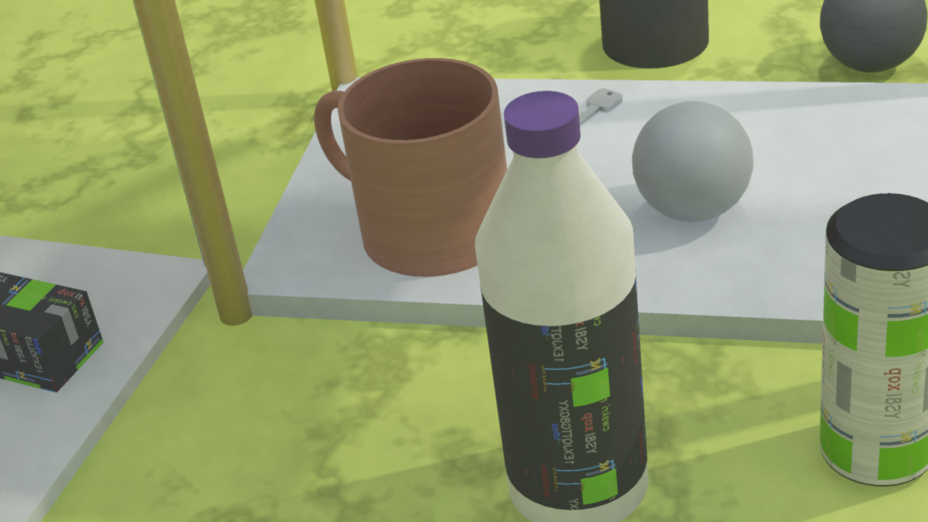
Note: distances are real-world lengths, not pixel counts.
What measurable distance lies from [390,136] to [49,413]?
24.5 centimetres

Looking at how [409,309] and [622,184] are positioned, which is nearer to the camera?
[409,309]

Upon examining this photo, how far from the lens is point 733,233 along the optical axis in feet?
2.83

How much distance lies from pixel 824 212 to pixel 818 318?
93mm

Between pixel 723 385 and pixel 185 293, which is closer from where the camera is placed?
pixel 723 385

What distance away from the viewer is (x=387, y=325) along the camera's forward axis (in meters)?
0.86

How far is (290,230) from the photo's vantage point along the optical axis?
0.92 m

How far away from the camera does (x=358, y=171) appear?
843mm

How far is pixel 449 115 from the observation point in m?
0.90

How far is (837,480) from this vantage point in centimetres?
72.9

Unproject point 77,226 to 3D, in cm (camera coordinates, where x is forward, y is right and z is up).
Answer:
(97.3, -24.1, 2.1)

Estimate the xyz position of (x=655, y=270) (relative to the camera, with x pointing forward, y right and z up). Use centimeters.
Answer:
(84.6, 10.4, -0.5)

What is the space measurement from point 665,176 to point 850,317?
19.3cm

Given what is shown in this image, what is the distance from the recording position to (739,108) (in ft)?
3.17

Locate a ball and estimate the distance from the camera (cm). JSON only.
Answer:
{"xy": [692, 161], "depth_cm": 83.2}

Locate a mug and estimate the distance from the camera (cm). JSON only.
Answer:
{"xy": [423, 178], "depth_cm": 82.5}

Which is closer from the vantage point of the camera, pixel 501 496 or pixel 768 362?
pixel 501 496

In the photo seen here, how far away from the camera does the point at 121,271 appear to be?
913mm

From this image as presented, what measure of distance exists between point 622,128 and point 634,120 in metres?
0.01
